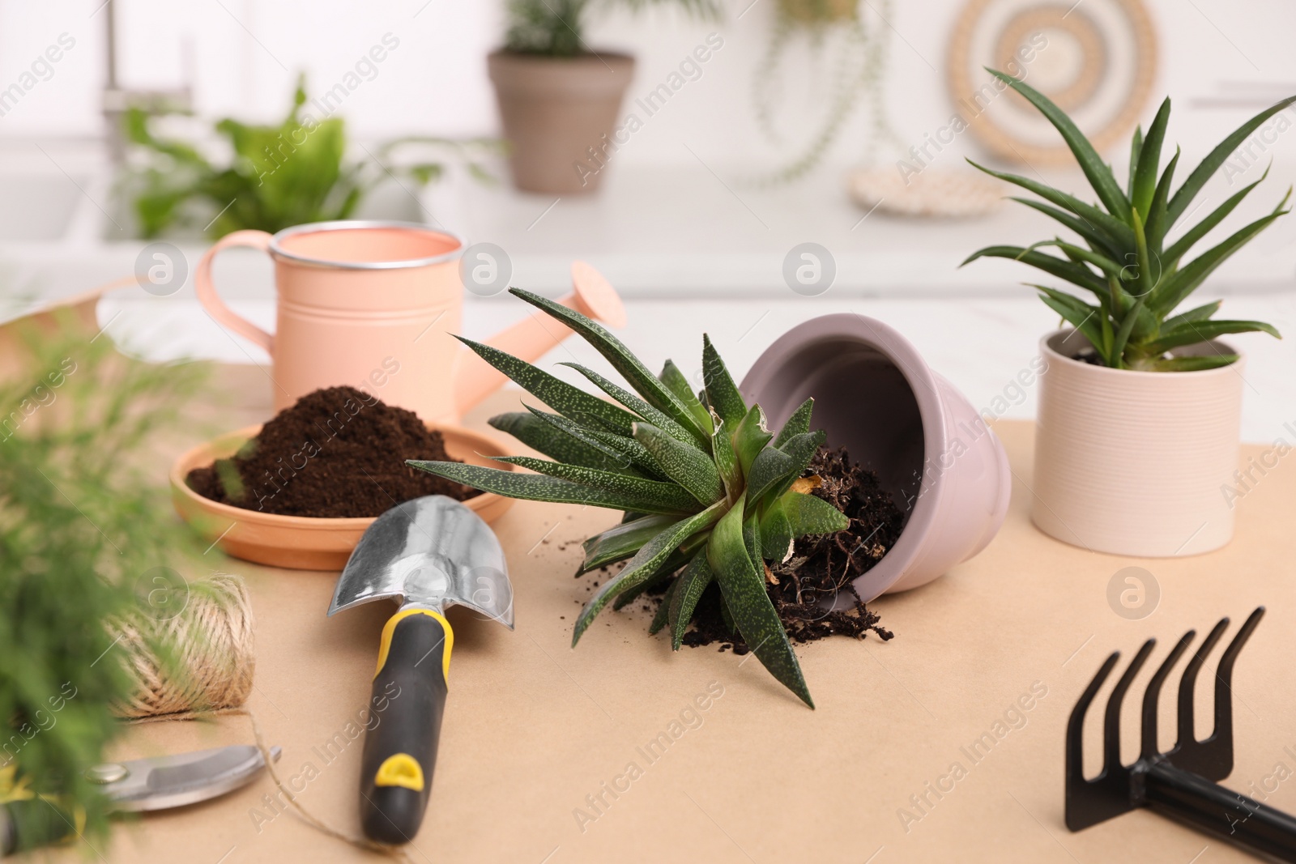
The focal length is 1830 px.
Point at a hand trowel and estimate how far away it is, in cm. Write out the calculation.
Location: (416, 643)
Edge pixels: (385, 842), (440, 495)
Apparent size = sqrt((440 - 385)**2 + (842 - 495)**2) = 351 px
True size ~ 17.1 cm
Depth = focal length * true size / apparent size = 1830 * 17.1 / 351 = 89.2 cm
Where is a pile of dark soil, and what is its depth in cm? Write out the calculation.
Location: (330, 460)
Edge pixels: (185, 478), (445, 447)
Apparent size = sqrt((445 - 185)**2 + (478 - 447)**2) = 262 px
True size ~ 14.5 cm
Depth = focal length * true size / apparent size = 1830 * 14.5 / 262 = 101.3 cm
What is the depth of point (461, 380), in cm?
114.2
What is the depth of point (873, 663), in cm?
92.6
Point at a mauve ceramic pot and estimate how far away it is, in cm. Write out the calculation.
Location: (893, 438)
Edge pixels: (803, 324), (982, 546)
Apparent size = sqrt((982 - 803)**2 + (546 - 324)**2) = 285 px
True size ~ 15.4 cm
Depth = focal length * true size / apparent size = 1830 * 15.4 / 285 = 98.9 cm
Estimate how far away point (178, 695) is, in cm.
84.8
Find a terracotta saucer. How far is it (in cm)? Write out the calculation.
Location: (304, 530)
Edge pixels: (185, 520), (511, 468)
Apparent size = sqrt((511 - 185)**2 + (520 - 468)**2) = 330 px
True size ~ 17.8 cm
Depth = focal length * true size / apparent size = 1830 * 17.8 / 330 = 98.7 cm
